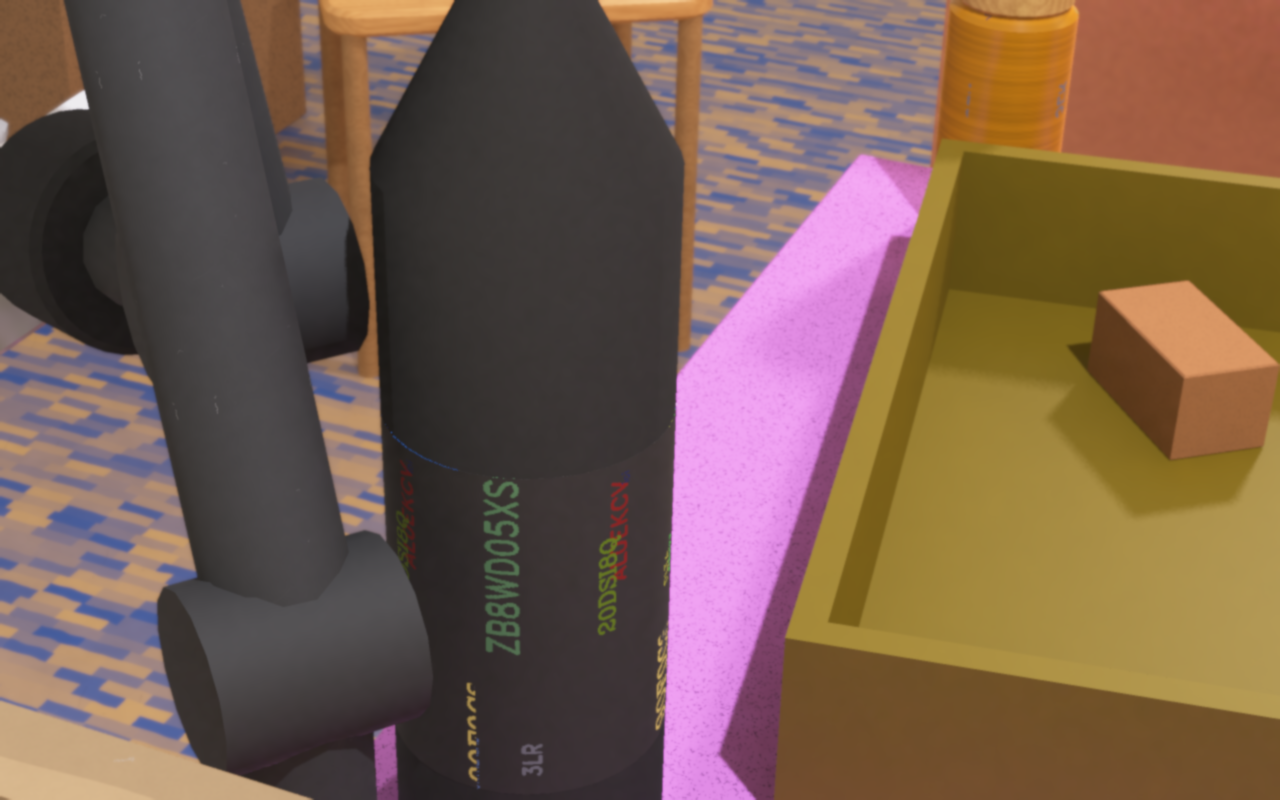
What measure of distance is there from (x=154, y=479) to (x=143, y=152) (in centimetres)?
189.5

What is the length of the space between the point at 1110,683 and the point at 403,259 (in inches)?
9.99

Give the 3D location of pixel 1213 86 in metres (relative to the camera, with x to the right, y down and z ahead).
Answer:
(0.341, -0.187, 1.294)

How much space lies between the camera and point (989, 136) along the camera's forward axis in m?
1.05

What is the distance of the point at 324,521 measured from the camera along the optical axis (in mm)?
576

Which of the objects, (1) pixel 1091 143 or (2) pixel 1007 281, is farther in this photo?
(1) pixel 1091 143

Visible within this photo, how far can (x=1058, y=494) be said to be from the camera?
34.95 inches

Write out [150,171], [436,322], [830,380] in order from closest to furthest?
[150,171]
[436,322]
[830,380]

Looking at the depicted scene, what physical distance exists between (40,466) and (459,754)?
1852 millimetres

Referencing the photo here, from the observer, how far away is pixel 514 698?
649 millimetres

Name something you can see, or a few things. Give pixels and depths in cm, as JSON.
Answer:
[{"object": "box", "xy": [1182, 369], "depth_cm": 89.6}]

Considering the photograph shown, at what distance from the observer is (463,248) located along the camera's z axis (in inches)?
22.64

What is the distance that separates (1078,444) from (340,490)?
1.55 meters

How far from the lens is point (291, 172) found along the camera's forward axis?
10.135 ft

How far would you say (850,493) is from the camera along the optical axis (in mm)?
753

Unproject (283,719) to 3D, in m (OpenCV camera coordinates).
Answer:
(-0.093, 0.083, 0.565)

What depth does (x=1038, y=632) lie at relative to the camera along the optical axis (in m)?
0.81

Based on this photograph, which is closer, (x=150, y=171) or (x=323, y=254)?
(x=150, y=171)
